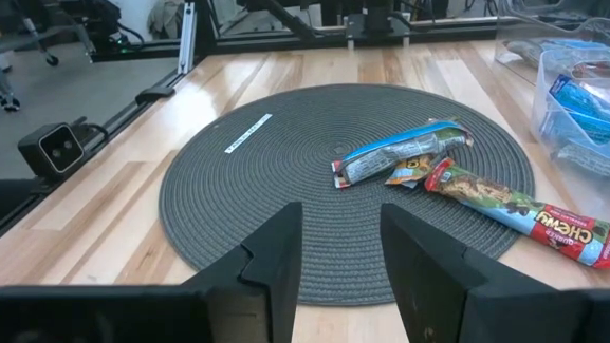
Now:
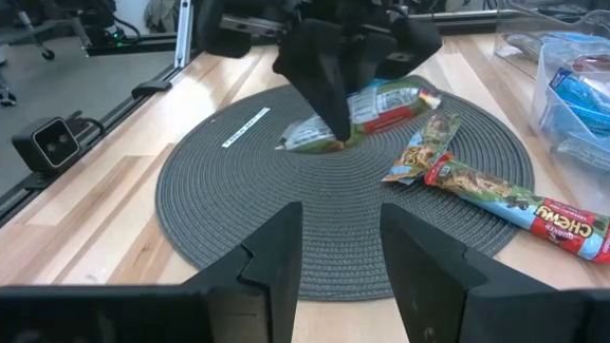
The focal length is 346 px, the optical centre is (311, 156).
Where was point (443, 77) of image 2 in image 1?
[444, 83]
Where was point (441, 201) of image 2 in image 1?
[442, 206]
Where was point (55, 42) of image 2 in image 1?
[59, 48]
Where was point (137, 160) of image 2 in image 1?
[141, 166]
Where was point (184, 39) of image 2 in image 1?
[187, 46]
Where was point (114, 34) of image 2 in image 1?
[118, 40]
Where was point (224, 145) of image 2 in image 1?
[227, 150]
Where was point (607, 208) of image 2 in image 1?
[607, 214]
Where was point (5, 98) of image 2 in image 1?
[10, 104]
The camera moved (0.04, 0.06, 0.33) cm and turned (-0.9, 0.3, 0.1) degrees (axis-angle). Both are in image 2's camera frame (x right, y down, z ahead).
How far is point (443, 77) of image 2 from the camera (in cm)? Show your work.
Match in image 1: (444, 83)
Lens distortion: small
With the camera's turn undone = (444, 83) rotated by (0.9, -0.3, -0.1) degrees = (442, 77)
Parallax in x = 442 - 443 = -1 px, too small to triangulate
Estimated depth ≈ 50.8 cm
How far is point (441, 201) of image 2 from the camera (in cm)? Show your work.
Match in image 1: (442, 206)
Lens distortion: small
With the camera's turn undone = (442, 206) rotated by (0.9, -0.3, -0.1) degrees = (440, 200)
Parallax in x = 440 - 441 = -1 px, too small to triangulate
Estimated depth ≈ 28.9 cm
